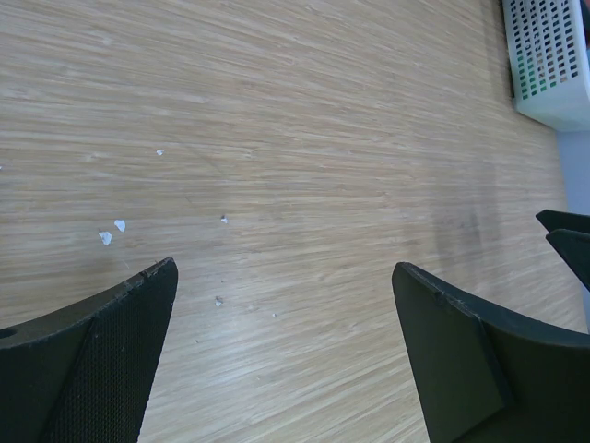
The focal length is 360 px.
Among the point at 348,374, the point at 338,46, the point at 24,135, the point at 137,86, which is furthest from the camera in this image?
the point at 338,46

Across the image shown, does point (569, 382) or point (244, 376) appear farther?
point (244, 376)

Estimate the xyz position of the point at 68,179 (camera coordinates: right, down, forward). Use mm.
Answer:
(-123, -24, 194)

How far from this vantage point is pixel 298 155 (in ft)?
0.96

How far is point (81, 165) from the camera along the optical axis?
19.8 centimetres

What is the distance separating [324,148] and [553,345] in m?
0.27

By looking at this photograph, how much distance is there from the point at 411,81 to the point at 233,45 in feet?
0.74

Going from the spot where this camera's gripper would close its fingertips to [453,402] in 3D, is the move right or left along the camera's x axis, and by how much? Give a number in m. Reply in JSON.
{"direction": "right", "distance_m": 0.046}

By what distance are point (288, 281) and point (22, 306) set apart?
0.525 feet

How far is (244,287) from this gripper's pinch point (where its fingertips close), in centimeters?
10.8

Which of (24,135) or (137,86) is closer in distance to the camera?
(24,135)

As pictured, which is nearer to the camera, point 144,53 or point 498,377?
point 498,377

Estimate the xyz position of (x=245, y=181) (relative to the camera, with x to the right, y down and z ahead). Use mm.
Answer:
(-36, -30, 260)

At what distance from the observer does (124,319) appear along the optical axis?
10.2 cm

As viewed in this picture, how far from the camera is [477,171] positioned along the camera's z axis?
18.56 inches

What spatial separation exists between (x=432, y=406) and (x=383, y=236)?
23.8cm

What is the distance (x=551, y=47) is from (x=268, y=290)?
0.55m

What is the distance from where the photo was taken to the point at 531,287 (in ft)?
1.73

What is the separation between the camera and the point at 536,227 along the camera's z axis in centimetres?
57.1

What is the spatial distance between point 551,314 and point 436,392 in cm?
58.5

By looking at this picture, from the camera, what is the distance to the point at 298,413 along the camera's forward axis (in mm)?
263

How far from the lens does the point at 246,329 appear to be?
246 mm

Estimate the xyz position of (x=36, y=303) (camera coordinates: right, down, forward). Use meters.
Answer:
(-0.130, 0.040, 0.179)

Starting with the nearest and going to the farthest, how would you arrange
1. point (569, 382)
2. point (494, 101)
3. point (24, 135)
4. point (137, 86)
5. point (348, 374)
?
point (569, 382) → point (24, 135) → point (137, 86) → point (348, 374) → point (494, 101)

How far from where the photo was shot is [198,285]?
23.0cm

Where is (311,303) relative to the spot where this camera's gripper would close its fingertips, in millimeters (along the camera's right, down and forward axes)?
(15, 44, 133)

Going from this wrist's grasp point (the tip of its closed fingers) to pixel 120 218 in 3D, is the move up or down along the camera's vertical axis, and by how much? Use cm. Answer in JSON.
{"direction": "up", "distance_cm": 2.1}
